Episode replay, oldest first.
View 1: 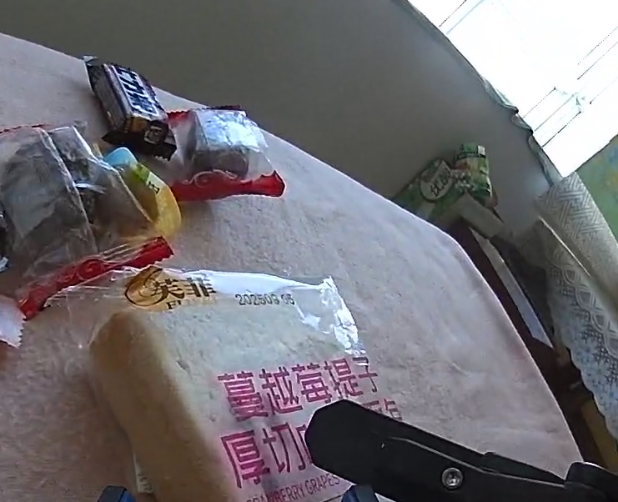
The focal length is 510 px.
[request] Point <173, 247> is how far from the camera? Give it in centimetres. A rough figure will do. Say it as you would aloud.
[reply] twenty-one centimetres
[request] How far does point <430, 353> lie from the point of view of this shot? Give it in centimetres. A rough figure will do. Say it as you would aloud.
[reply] thirty-one centimetres
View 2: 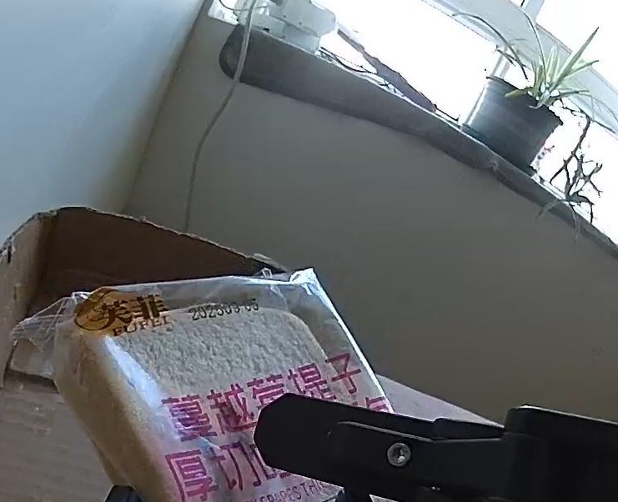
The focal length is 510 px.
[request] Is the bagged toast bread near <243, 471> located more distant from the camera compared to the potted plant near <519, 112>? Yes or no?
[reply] no
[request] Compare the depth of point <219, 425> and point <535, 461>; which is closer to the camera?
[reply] point <535, 461>
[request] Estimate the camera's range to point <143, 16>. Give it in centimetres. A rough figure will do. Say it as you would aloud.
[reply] forty-three centimetres
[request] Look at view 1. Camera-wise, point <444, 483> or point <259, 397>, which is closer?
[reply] point <444, 483>
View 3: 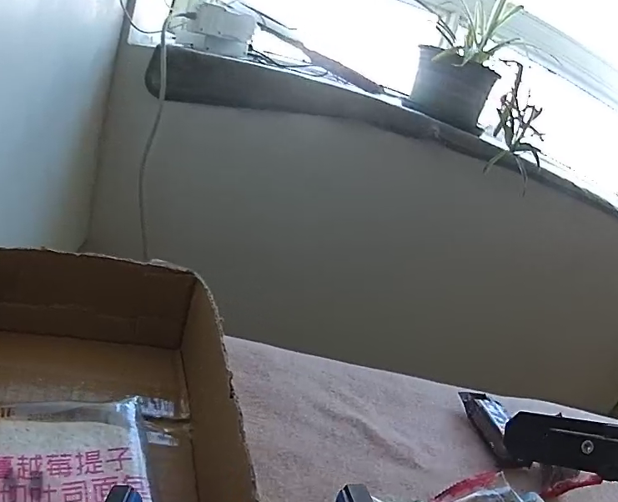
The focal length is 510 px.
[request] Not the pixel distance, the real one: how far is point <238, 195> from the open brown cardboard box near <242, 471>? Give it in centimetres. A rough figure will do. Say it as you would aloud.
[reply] sixty-one centimetres
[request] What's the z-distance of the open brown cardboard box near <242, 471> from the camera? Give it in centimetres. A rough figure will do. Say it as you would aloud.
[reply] twenty centimetres
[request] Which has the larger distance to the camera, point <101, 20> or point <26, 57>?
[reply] point <101, 20>
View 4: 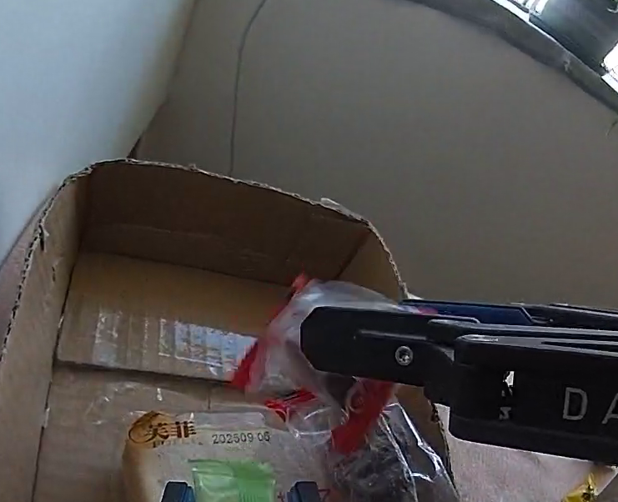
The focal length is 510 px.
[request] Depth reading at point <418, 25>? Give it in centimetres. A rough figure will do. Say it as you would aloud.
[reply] sixty-three centimetres
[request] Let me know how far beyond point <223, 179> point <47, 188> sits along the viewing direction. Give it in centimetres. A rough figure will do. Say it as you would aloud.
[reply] four centimetres
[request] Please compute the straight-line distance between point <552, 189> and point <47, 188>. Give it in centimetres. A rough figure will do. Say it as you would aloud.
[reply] seventy-three centimetres
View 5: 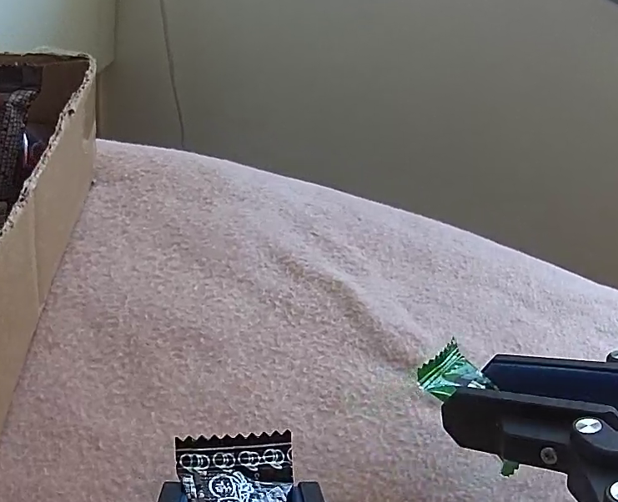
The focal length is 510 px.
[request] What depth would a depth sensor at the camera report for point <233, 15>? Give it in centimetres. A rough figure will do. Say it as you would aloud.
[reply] sixty centimetres
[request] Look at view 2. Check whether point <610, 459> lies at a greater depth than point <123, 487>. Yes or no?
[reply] no
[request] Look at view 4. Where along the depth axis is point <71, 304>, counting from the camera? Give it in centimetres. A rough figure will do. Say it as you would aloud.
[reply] twenty-four centimetres
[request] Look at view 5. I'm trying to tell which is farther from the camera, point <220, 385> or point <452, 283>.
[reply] point <452, 283>
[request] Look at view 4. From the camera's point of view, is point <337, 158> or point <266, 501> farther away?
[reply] point <337, 158>
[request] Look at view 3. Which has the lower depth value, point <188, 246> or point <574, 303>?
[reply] point <188, 246>
